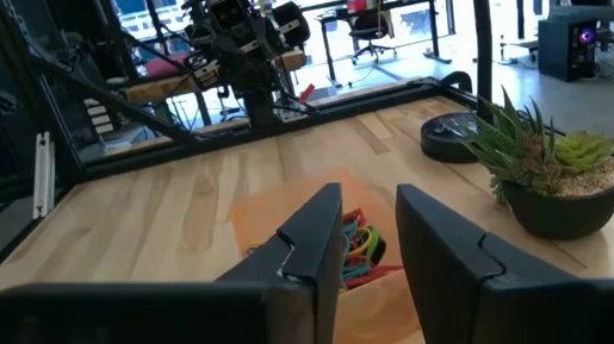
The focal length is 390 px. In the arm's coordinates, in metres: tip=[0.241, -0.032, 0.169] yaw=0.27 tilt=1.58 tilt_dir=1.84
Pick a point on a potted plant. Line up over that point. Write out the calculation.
Potted plant: at (558, 181)
Where the gripper would land: below the image
Offset right in the image ~ 0.151 m
Offset up in the image ~ 0.201 m
Image right, in the arm's axes = (cos(yaw), sin(yaw)) = (cos(0.27), sin(0.27)) = (0.964, 0.267)
Image up, in the arm's axes = (-sin(yaw), cos(yaw)) = (-0.267, 0.964)
Move = offset right * image right + offset up * image up = 0.151 * (0.964, 0.267) + 0.201 * (-0.267, 0.964) = (0.092, 0.234) m
Goal = tip + move = (0.241, -0.032) + (0.092, 0.234) = (0.333, 0.202) m
Distance to move = sqrt(0.092**2 + 0.234**2) = 0.251 m
Lined up to begin with (within 0.02 m)? 0.251 >= 0.02, so no
